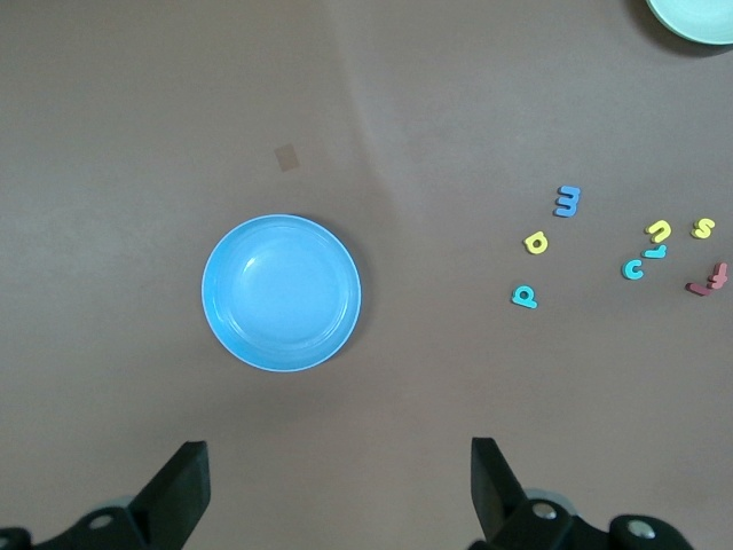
Question: Can you estimate how wide the blue plate at <281, 287> actually is? (Unit: inches)
Answer: 7.8

